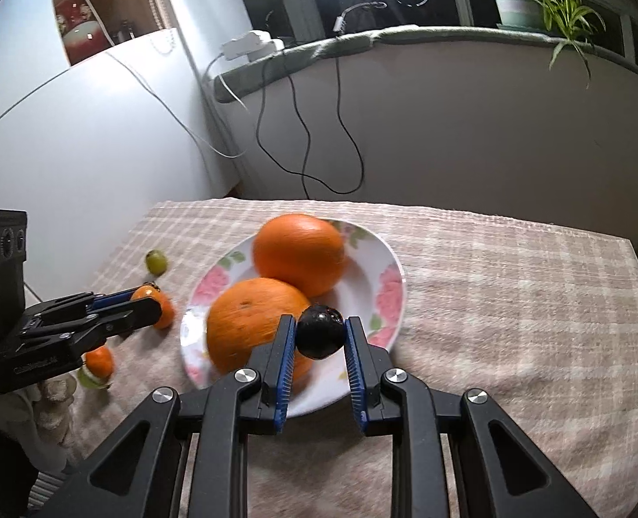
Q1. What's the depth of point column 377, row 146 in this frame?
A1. 53 cm

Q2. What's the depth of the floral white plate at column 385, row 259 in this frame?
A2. 20 cm

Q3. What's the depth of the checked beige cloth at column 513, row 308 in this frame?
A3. 17 cm

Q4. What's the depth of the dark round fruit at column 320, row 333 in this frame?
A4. 12 cm

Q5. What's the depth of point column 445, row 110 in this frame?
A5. 41 cm

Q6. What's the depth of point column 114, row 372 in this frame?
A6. 22 cm

